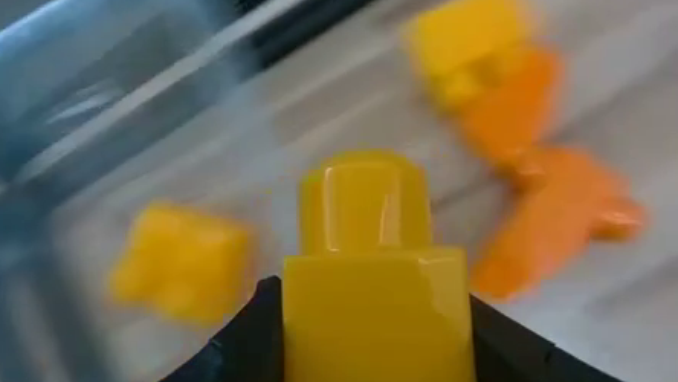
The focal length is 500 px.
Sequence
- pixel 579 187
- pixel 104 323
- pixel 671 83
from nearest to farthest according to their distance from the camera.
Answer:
pixel 579 187 < pixel 671 83 < pixel 104 323

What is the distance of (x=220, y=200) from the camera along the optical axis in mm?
336

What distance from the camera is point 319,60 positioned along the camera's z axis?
0.334 meters

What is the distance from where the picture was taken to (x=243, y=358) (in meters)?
0.069

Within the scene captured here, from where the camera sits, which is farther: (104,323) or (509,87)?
(104,323)

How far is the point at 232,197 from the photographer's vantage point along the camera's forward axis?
33.4 cm

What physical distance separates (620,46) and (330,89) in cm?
17.7

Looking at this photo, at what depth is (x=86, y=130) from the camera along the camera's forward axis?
0.359 m

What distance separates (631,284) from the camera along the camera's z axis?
0.286m

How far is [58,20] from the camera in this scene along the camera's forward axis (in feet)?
0.649

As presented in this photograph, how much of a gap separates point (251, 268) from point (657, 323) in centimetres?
24.4

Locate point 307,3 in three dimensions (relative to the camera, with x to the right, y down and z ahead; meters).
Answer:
(-0.021, -0.121, 0.327)

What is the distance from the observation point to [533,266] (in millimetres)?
268

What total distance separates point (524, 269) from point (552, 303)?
4.2 cm

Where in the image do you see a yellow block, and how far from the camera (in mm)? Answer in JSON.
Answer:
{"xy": [374, 304], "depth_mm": 80}

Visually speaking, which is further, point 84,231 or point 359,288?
point 84,231

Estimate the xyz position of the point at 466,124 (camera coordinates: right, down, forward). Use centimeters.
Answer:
(7.2, -3.7, 28.4)

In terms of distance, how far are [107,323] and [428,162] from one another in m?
0.248
